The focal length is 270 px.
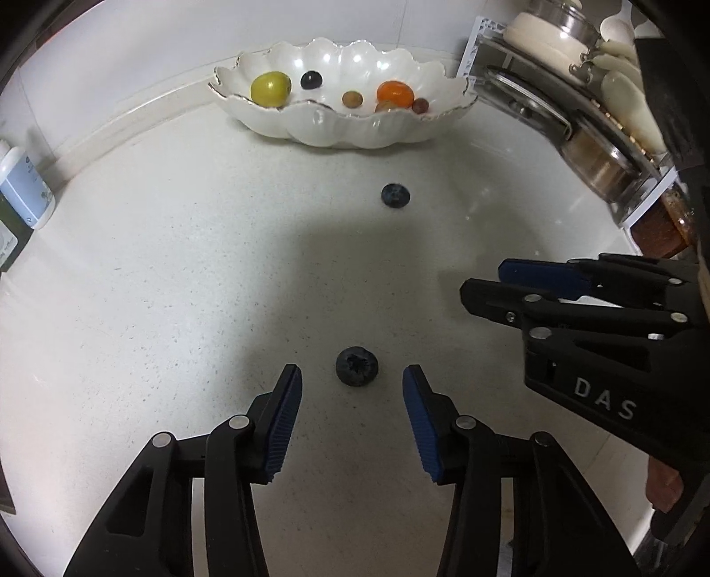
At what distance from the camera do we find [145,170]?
8.29 inches

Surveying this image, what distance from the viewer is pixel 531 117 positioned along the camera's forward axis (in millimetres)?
375

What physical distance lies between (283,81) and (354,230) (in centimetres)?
20.6

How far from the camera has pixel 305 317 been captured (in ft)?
0.531

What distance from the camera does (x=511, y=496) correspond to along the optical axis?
121 millimetres

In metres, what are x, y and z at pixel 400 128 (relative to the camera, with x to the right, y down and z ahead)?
(0.037, -0.133, 0.177)

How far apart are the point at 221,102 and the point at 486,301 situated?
0.264 m

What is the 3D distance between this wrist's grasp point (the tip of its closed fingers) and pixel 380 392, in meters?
0.028

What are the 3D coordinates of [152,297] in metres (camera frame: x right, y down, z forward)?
(-0.141, -0.003, 0.156)

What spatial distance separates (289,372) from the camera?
0.106 metres

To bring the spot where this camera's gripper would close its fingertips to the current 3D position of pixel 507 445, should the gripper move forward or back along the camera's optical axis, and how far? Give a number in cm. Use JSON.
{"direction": "back", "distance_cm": 6.5}

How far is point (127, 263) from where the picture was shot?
6.47 inches

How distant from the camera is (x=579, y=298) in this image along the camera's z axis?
10.6 centimetres

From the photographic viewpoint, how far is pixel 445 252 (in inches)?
7.57

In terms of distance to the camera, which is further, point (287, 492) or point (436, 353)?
point (436, 353)

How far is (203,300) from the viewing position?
0.521 feet

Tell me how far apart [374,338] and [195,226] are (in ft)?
0.525

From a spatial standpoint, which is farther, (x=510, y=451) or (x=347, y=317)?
(x=347, y=317)

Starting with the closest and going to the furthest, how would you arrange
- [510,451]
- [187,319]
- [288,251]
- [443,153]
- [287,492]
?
[510,451] → [287,492] → [187,319] → [288,251] → [443,153]

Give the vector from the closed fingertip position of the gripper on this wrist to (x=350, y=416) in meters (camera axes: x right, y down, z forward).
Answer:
(-0.001, 0.028, 0.010)

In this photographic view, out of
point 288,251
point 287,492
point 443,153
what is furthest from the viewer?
point 443,153

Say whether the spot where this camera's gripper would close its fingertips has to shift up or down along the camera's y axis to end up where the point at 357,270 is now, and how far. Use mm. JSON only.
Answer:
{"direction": "up", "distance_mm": 55}

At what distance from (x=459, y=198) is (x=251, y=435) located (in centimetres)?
23.6

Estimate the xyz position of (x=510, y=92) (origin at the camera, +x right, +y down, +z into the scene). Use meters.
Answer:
(0.262, -0.346, 0.294)

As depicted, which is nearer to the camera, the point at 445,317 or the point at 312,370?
the point at 312,370

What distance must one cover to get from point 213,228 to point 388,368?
0.160 m

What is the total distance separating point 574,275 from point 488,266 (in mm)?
92
